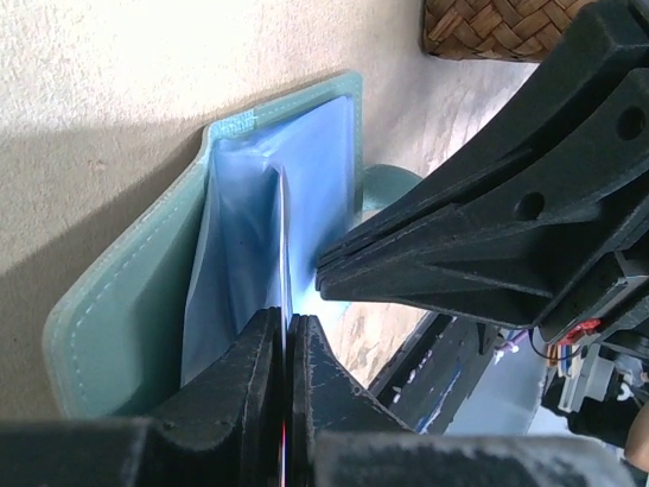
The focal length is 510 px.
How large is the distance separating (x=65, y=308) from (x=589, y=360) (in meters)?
1.487

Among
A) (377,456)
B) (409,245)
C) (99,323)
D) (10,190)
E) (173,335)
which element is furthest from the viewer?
(409,245)

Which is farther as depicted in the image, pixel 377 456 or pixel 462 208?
pixel 462 208

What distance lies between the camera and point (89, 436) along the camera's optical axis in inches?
1.25

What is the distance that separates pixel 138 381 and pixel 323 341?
5.9cm

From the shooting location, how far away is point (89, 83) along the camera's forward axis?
0.112 metres

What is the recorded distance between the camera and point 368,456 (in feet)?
0.103

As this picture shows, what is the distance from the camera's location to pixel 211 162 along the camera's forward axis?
142 millimetres

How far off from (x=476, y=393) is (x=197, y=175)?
44.4 cm

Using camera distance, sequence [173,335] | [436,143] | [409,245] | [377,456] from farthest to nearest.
[436,143] > [409,245] > [173,335] > [377,456]

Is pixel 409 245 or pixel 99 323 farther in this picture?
pixel 409 245

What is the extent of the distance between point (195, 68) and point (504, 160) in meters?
0.095

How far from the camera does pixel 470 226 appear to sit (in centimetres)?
15.7

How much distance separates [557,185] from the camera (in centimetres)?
14.0

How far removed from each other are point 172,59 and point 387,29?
0.110 metres

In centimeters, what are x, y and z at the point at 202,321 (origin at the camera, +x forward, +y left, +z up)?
(14.8, 3.5, -2.2)

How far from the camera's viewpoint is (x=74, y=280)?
12.2cm

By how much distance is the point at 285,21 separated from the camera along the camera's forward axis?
0.158 meters

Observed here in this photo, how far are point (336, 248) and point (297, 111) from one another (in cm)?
5.2

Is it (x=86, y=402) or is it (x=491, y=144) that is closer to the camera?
(x=86, y=402)

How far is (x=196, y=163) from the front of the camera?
13.9 cm

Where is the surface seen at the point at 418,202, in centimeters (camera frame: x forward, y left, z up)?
(17.3, -3.1, 1.4)

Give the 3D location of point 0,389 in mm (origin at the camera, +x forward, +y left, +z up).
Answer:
(114, 73, -33)
